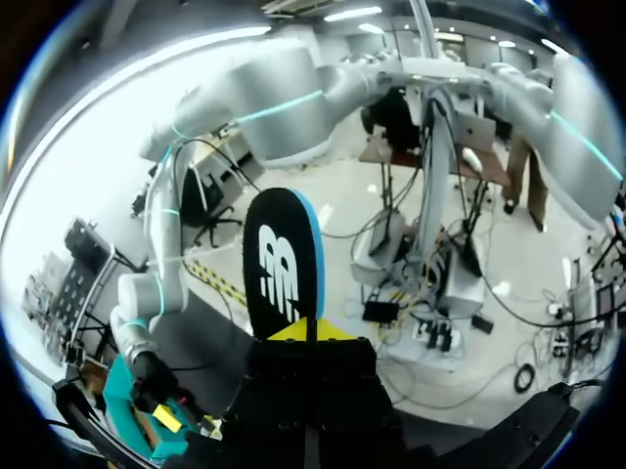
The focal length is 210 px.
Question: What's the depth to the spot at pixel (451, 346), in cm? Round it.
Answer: Roughly 79cm from the viewpoint.

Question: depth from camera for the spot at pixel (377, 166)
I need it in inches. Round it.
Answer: It's 89in away.

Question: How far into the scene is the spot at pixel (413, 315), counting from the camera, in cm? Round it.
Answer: I'd estimate 100cm.

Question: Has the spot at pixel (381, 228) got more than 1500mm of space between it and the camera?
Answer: no

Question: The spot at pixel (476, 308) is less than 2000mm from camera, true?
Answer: yes

